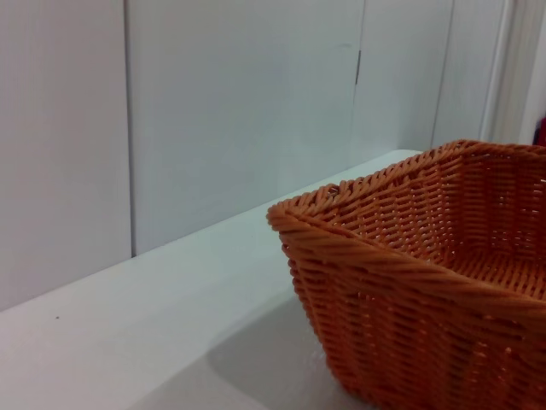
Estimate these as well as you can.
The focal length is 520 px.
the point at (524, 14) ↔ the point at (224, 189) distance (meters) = 0.876
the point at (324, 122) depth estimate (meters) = 0.747
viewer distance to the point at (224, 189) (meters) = 0.621
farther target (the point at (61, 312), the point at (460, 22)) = point at (460, 22)
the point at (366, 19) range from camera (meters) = 0.749
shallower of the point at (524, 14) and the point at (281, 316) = point at (281, 316)
